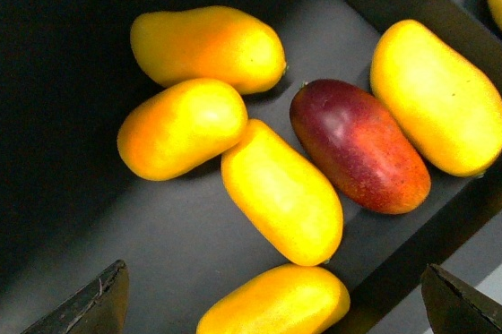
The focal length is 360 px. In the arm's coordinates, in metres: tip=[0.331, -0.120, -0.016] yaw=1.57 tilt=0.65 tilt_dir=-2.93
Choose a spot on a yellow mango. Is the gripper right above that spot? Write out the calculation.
Yellow mango: at (272, 329)
Going straight down, the gripper lands at: (290, 252)
Error right in the picture ≈ -0.012 m
Error up in the picture ≈ -0.053 m
Picture right, in the arm's axes = (cos(yaw), sin(yaw)) = (cos(1.57), sin(1.57)) = (0.001, 1.000)
Picture up, in the arm's axes = (-sin(yaw), cos(yaw)) = (-1.000, 0.001)
Move = error right * picture right + error up * picture up = -0.012 * (0.001, 1.000) + (-0.053) * (-1.000, 0.001) = (0.053, -0.012) m
Goal = tip + move = (0.331, -0.120) + (0.053, -0.012) = (0.384, -0.132) m
Length of the move = sqrt(0.053^2 + (-0.012)^2) = 0.054 m
Lined up (within 0.02 m)? 0.054 >= 0.02, so no
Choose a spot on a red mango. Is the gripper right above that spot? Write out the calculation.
Red mango: at (359, 145)
Going straight down, the gripper lands at: (290, 252)
Error right in the picture ≈ 0.045 m
Error up in the picture ≈ 0.069 m
Picture right, in the arm's axes = (cos(yaw), sin(yaw)) = (cos(1.57), sin(1.57)) = (0.001, 1.000)
Picture up, in the arm's axes = (-sin(yaw), cos(yaw)) = (-1.000, 0.001)
Move = error right * picture right + error up * picture up = 0.045 * (0.001, 1.000) + 0.069 * (-1.000, 0.001) = (-0.069, 0.045) m
Goal = tip + move = (0.331, -0.120) + (-0.069, 0.045) = (0.262, -0.075) m
Length of the move = sqrt((-0.069)^2 + 0.045^2) = 0.082 m
Lined up (within 0.02 m)? 0.082 >= 0.02, so no
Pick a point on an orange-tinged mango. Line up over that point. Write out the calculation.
Orange-tinged mango: at (183, 127)
Going straight down, the gripper lands at: (290, 252)
Error right in the picture ≈ -0.067 m
Error up in the picture ≈ 0.078 m
Picture right, in the arm's axes = (cos(yaw), sin(yaw)) = (cos(1.57), sin(1.57)) = (0.001, 1.000)
Picture up, in the arm's axes = (-sin(yaw), cos(yaw)) = (-1.000, 0.001)
Move = error right * picture right + error up * picture up = -0.067 * (0.001, 1.000) + 0.078 * (-1.000, 0.001) = (-0.078, -0.067) m
Goal = tip + move = (0.331, -0.120) + (-0.078, -0.067) = (0.253, -0.187) m
Length of the move = sqrt((-0.078)^2 + (-0.067)^2) = 0.103 m
Lined up to begin with (within 0.02 m)? 0.103 >= 0.02, so no
